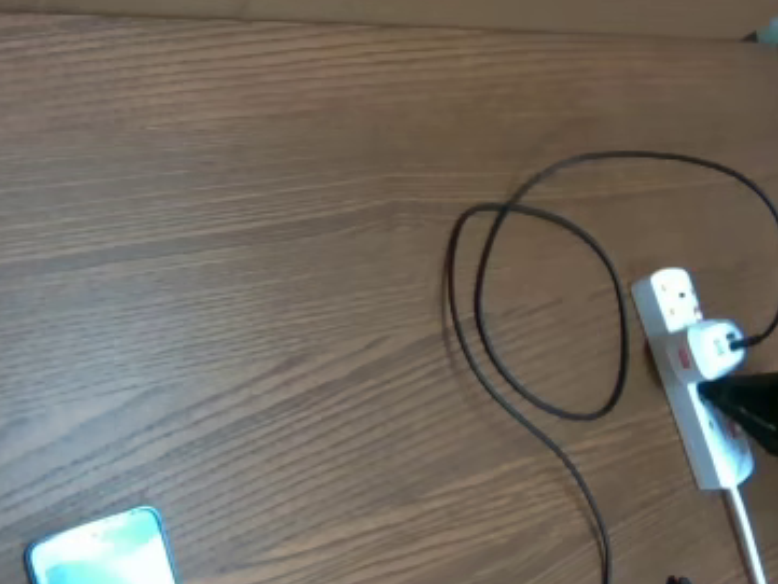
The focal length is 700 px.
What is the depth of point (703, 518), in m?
0.65
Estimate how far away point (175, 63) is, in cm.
49.0
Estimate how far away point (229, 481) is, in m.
0.45
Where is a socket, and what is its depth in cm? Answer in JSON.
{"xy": [662, 294], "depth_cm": 64.2}
